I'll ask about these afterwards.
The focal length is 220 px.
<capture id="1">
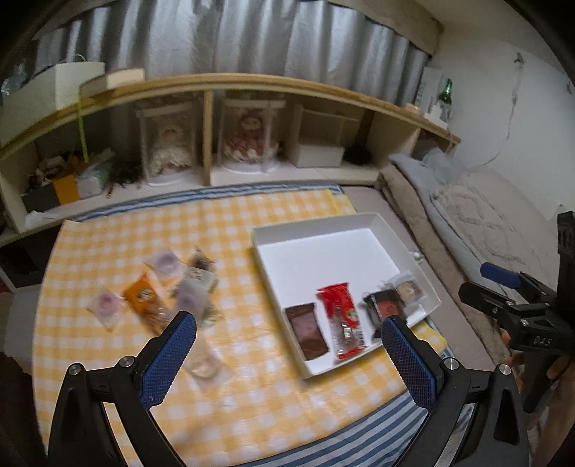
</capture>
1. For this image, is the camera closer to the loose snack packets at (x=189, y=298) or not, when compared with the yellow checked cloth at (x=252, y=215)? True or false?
True
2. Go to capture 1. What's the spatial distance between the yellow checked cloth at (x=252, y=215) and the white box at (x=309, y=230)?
5.1 inches
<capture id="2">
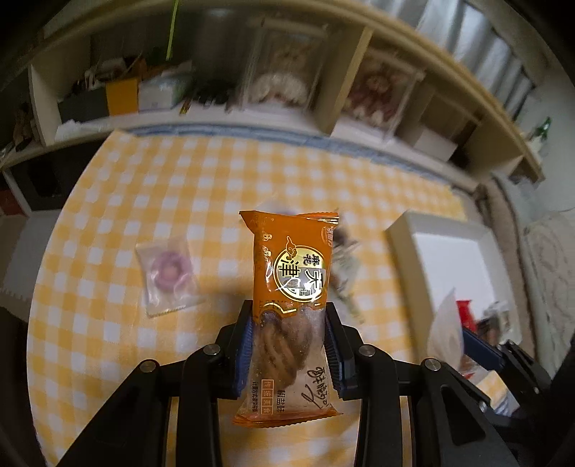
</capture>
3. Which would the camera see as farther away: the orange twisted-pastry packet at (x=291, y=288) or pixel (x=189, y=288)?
Pixel (x=189, y=288)
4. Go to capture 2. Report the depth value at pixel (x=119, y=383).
5.4 inches
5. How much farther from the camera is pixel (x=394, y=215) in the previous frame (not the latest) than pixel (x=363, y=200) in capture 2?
13.4 inches
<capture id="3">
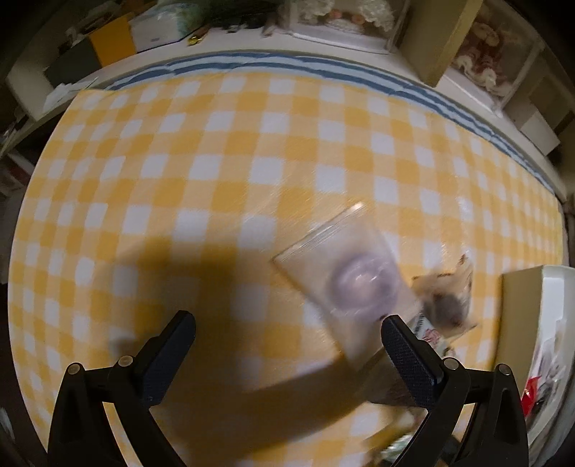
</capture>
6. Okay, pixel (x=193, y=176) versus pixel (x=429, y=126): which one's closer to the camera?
Pixel (x=193, y=176)
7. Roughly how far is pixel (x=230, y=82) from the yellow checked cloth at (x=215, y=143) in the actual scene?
3.2 inches
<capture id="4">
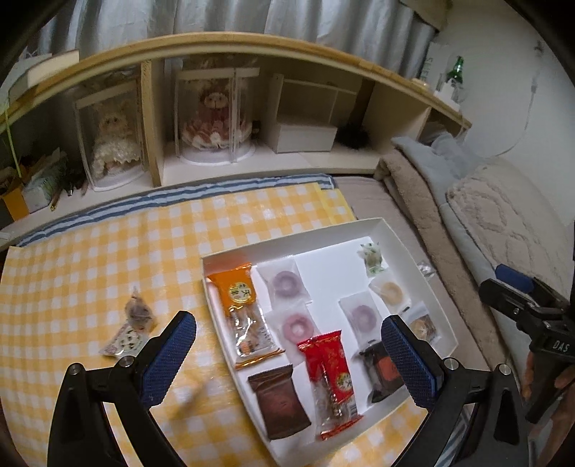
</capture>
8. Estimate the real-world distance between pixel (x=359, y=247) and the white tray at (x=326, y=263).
3.0 inches
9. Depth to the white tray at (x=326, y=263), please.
13.6 inches
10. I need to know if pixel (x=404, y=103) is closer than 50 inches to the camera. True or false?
True
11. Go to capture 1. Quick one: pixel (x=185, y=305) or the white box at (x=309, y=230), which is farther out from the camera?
The white box at (x=309, y=230)
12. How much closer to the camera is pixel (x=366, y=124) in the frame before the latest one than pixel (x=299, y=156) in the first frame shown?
19.4 inches
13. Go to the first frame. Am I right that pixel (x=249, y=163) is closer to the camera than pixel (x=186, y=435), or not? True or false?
False
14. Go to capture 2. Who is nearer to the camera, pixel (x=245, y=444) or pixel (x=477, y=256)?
Pixel (x=245, y=444)
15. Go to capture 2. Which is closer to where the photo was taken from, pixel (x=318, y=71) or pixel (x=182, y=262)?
Pixel (x=182, y=262)
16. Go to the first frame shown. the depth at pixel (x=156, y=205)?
18.0 inches
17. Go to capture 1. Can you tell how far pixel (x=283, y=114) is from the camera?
25.1 inches
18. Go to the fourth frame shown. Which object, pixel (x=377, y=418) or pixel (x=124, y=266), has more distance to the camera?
Pixel (x=124, y=266)
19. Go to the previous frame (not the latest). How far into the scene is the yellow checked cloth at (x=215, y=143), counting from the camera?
6.3 inches
